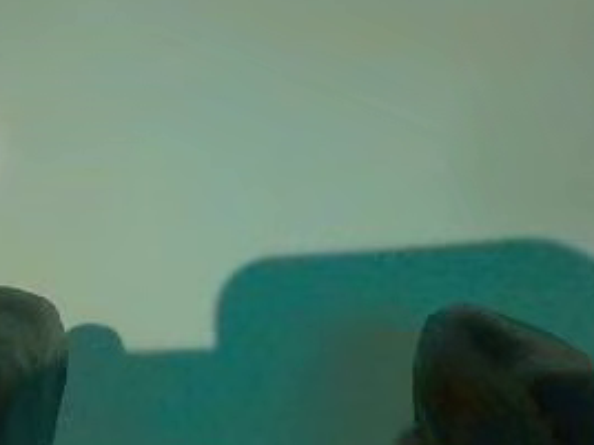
Q1. i need the depth for point (118, 355)
No need to be exact. Don't use digits.
A1. five inches

Q2. Straight-line distance, point (490, 244) to point (362, 156)? No need to be exact. Don't use digits.
A2. one inch

Q3. Please give distance of point (295, 366) from point (151, 282). No need to be exact. Don't use digits.
A3. one inch

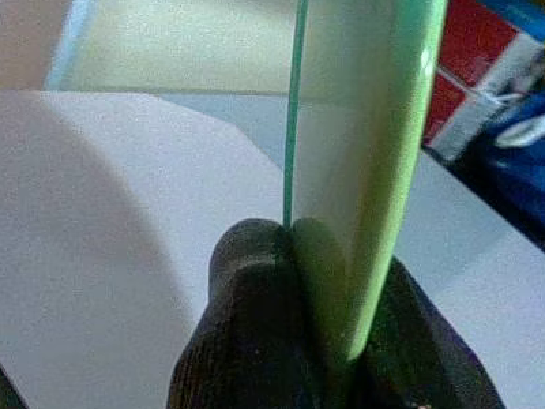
Q4. i need the depth for point (459, 146)
No need to be exact. Don't use digits.
A4. thirty-five inches

Q5. Straight-line distance, point (453, 147) to point (305, 340)? No need to be exact. Don't use digits.
A5. thirty-five inches

Q6. Please give distance of point (473, 359) from point (459, 146). No need to be exact. Don't use digits.
A6. thirty-five inches

